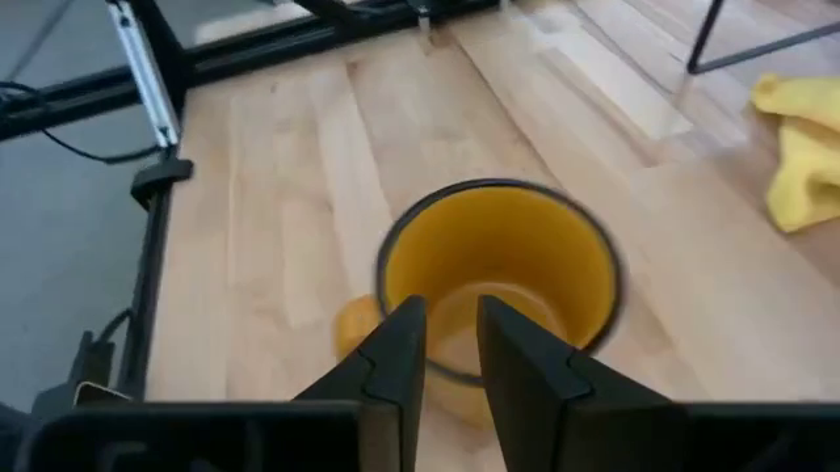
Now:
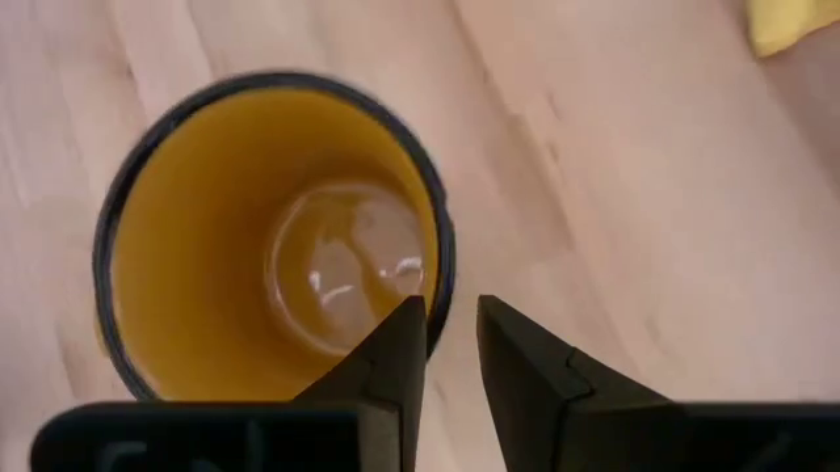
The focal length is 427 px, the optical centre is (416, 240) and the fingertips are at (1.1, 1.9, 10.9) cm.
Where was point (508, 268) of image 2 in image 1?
[626, 359]
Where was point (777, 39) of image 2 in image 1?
[789, 223]
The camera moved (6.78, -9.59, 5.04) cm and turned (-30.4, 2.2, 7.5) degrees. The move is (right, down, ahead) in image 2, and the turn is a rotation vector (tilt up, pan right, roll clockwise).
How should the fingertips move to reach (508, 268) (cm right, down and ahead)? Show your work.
Match in image 1: (626, 359)
Lens distortion: small
Without the rotation = (626, 359) rotated by (30.4, -2.2, -7.5) degrees = (607, 100)
Shift in y = 100 − 268 = -168 px
Pixels from centre = 100 − 240 = -140 px
Depth = (focal length × move down − pixels from centre × move ahead) / shift = (427 × (-9.59) − (-140) × 5.04) / (-168) = (-4094.93 − (-705.6)) / (-168) = -3389.33 / (-168) = 20.2 cm
Right of the camera = (x − centre x) × depth / focal length = (508 − 416) × 20.2 / 427 = 4.4 cm
Down from the camera = (y − centre y) × depth / focal length = (268 − 240) × 20.2 / 427 = 1.3 cm
Offset = (right, down, depth) − fingertips = (4.4, 1.3, 20.2) − (1.1, 1.9, 10.9) = (3.3, -0.6, 9.3) cm
Between the fingers? no
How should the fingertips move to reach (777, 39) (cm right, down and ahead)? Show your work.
Match in image 1: (789, 223)
Lens distortion: small
Without the rotation = (789, 223) rotated by (30.4, -2.2, -7.5) degrees = (816, -91)
Shift in y = -91 − 39 = -130 px
Pixels from centre = -91 − 240 = -331 px
Depth = (focal length × move down − pixels from centre × move ahead) / shift = (427 × (-9.59) − (-331) × 5.04) / (-130) = (-4094.93 − (-1668.24)) / (-130) = -2426.69 / (-130) = 18.7 cm
Right of the camera ≈ 16.0 cm
Down from the camera ≈ -8.8 cm
Offset = (right, down, depth) − fingertips = (16.0, -8.8, 18.7) − (1.1, 1.9, 10.9) = (14.9, -10.7, 7.8) cm
Between the fingers? no
